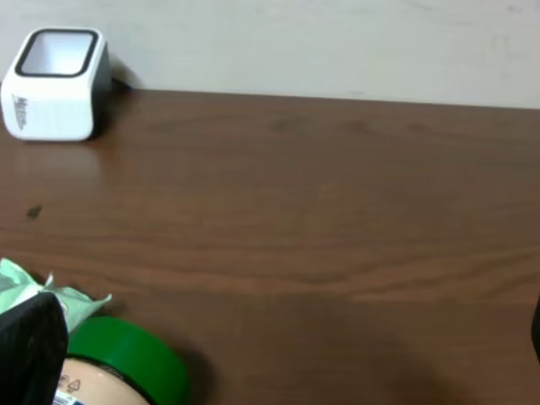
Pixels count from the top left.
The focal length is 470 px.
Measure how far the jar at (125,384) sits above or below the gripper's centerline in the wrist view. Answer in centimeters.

9.4 down

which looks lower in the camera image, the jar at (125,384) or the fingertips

the jar at (125,384)

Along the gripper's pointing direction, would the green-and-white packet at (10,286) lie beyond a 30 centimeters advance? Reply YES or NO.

NO

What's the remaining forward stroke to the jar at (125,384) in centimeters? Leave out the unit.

6.5

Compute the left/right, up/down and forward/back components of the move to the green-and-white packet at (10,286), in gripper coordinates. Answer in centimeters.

17.4 left; 11.8 down; 15.4 forward

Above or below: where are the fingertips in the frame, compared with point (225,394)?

above

